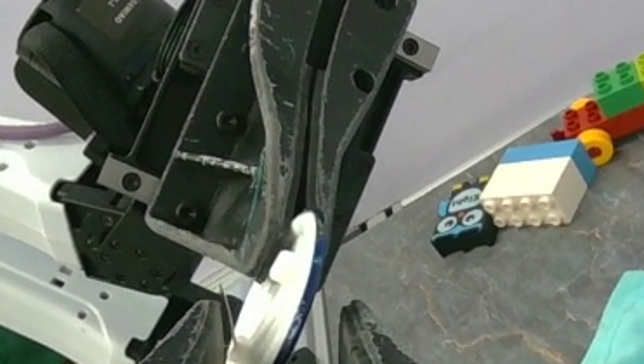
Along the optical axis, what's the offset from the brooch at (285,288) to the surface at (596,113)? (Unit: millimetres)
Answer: 438
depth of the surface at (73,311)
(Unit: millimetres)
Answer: 440
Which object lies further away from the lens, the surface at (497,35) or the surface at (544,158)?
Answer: surface at (497,35)
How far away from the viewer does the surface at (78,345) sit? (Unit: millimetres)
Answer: 446
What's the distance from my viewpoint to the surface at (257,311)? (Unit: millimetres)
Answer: 152
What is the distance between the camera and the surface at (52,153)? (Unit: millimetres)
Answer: 373
